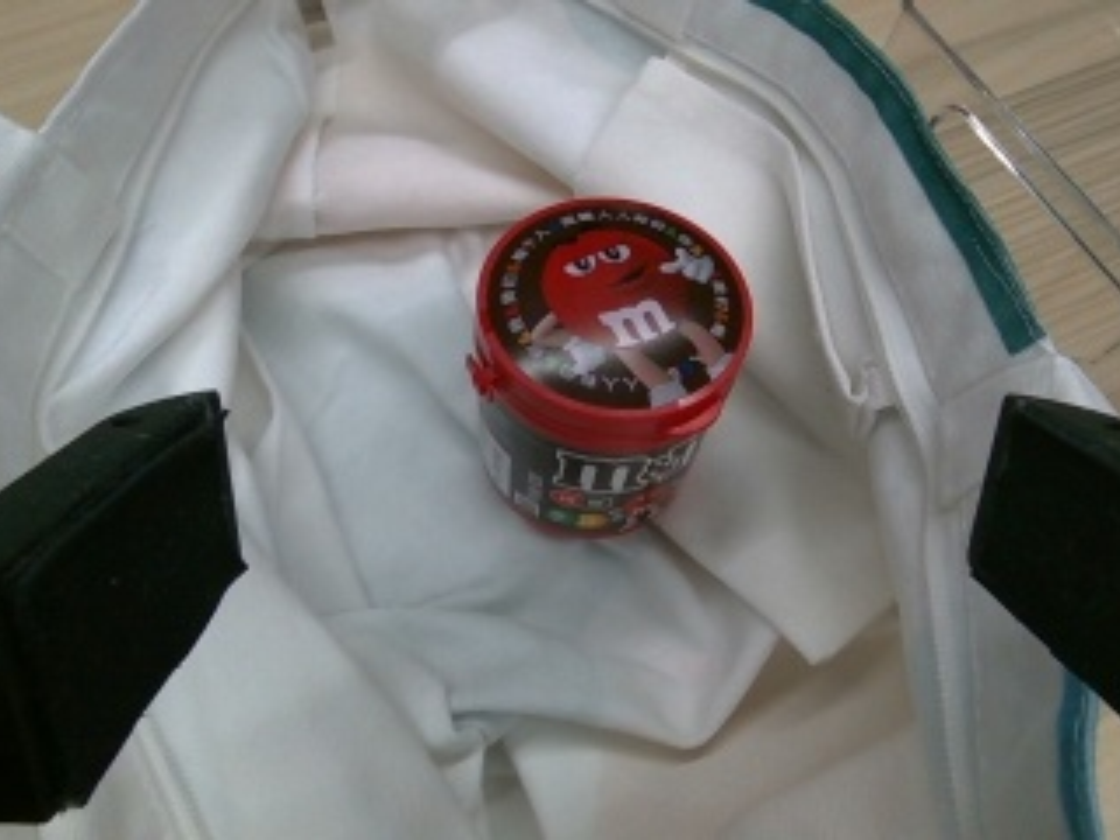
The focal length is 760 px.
Which of the image's two halves, right or left, should you print if you want the part of the white bag at (747, 673) in the print?
Answer: right
If the white bag at (747, 673) were shoved to the left across the picture, would it head toward the edge or the middle?
Answer: the middle
